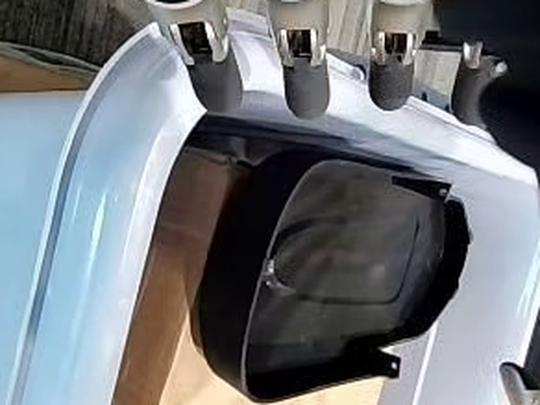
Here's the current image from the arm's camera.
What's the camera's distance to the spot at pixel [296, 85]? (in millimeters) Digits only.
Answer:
167
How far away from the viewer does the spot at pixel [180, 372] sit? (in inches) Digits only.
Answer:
12
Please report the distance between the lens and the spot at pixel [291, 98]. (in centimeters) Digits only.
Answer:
17
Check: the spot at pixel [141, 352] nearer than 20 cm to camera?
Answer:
nope
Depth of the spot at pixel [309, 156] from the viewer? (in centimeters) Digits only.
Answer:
29
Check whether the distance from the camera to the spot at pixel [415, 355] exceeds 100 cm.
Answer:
nope
